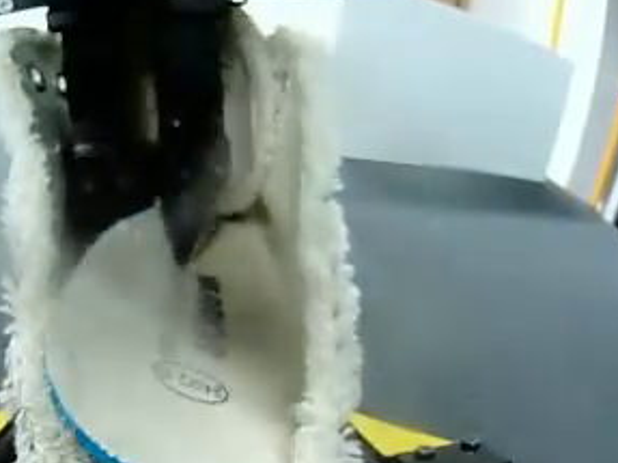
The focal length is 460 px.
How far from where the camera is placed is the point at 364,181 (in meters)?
0.330

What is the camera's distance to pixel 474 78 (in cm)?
37.4

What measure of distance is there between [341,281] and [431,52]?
0.313 meters

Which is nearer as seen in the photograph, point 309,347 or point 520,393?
point 309,347

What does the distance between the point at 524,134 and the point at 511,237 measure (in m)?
0.177

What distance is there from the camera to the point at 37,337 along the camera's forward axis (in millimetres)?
82

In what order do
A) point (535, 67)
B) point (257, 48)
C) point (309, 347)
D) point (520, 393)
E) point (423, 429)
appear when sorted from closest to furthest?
point (309, 347) → point (257, 48) → point (423, 429) → point (520, 393) → point (535, 67)

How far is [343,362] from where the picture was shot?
90mm

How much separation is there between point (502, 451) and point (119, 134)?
16.0 cm

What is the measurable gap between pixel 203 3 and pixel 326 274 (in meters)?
0.077

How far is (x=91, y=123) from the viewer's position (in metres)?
0.110

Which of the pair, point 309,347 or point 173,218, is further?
point 173,218

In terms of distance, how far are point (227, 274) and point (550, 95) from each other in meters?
0.433

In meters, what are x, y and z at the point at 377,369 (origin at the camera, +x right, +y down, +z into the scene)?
(0.027, 0.049, 0.162)

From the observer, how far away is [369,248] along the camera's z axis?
0.242 m

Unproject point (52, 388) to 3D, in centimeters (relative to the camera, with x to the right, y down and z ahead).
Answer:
(-4.9, 3.1, 7.6)

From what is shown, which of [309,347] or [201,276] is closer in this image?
[309,347]

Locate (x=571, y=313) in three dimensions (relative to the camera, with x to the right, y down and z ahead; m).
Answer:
(0.156, 0.042, 0.230)

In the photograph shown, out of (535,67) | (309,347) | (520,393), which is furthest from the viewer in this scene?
(535,67)

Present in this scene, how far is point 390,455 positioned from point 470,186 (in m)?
0.330

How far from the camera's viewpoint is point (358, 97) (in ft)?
1.143

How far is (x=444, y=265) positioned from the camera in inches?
9.57

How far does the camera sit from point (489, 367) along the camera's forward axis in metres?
0.176
